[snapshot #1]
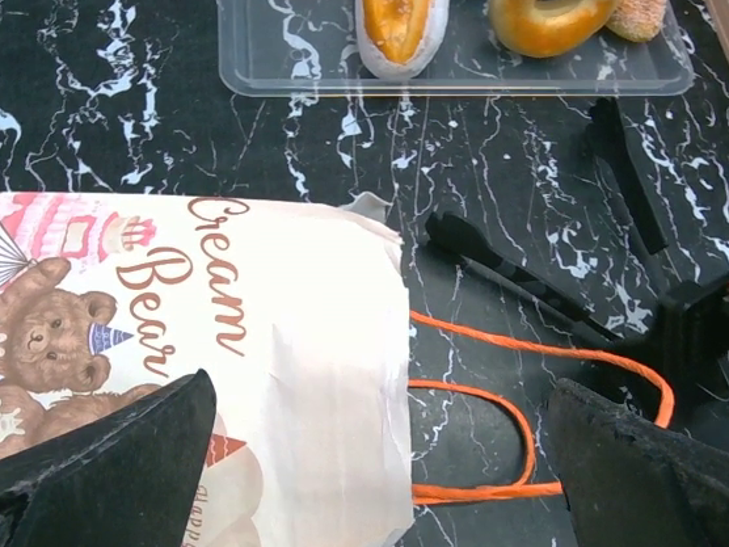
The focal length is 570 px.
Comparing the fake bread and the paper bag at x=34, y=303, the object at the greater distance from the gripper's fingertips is the fake bread.
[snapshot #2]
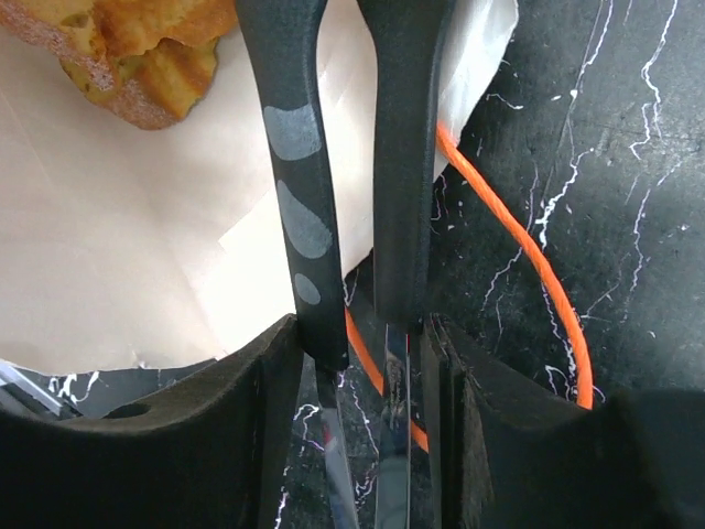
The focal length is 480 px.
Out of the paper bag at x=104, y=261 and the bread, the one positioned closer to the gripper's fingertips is the paper bag.
